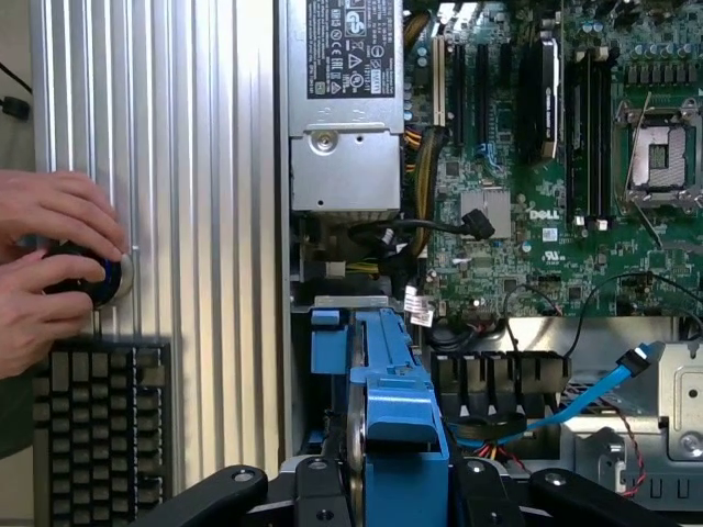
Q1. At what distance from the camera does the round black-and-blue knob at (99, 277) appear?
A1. 37.5 centimetres

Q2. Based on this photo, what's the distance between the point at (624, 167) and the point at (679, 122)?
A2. 6.2 centimetres

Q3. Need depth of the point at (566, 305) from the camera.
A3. 39.3 centimetres

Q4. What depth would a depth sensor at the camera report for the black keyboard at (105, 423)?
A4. 39.8 centimetres

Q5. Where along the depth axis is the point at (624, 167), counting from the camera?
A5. 38.5 centimetres

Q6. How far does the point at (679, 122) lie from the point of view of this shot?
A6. 38.1 centimetres

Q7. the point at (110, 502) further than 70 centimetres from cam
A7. No

